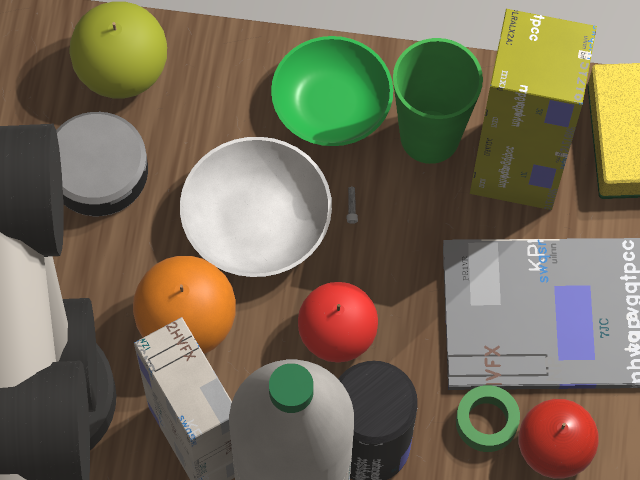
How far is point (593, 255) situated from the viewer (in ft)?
5.814

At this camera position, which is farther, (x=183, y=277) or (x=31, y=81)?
(x=31, y=81)

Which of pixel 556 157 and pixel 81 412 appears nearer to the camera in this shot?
pixel 81 412

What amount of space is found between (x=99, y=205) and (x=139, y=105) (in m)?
0.113

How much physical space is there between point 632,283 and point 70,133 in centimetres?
48.7

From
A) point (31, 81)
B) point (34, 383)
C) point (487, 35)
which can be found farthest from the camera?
point (487, 35)

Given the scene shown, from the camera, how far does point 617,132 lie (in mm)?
1786

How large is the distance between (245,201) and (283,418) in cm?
39.6

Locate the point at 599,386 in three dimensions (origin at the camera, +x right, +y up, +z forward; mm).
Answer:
(229, -120, 1735)

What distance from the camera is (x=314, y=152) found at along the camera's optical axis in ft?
5.958

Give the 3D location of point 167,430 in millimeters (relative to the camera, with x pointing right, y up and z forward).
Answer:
(-121, -151, 1678)

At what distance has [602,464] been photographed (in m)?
1.716

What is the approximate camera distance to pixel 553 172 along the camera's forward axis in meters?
1.727

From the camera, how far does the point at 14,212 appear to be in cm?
136.6

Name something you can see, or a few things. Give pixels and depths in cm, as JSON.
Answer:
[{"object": "bowl", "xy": [332, 91], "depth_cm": 183.3}, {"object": "bolt", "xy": [352, 215], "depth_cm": 178.5}]

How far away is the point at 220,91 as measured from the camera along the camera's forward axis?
1837mm

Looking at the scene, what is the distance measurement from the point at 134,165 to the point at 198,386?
0.274 metres

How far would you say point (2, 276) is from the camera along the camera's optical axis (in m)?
1.369
